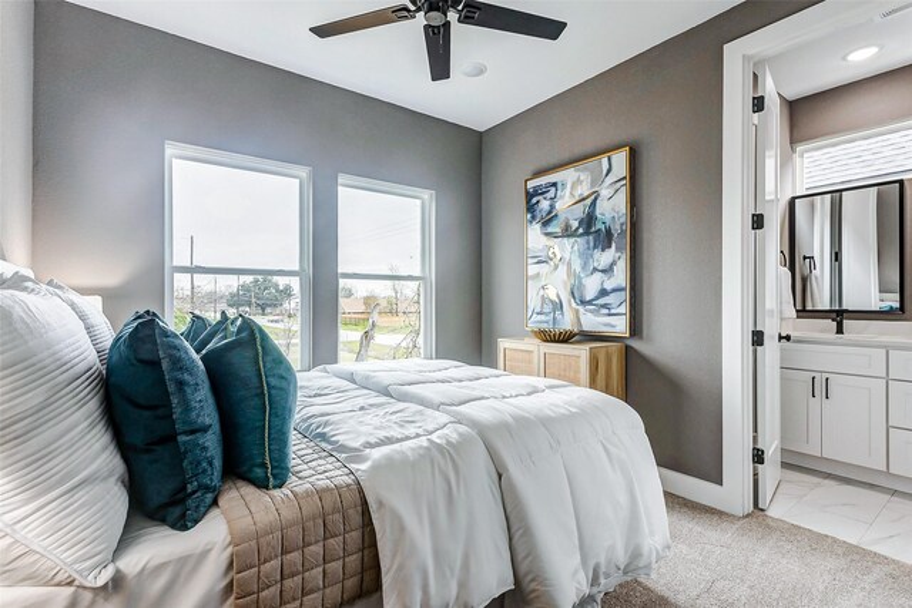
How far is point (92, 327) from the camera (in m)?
1.316
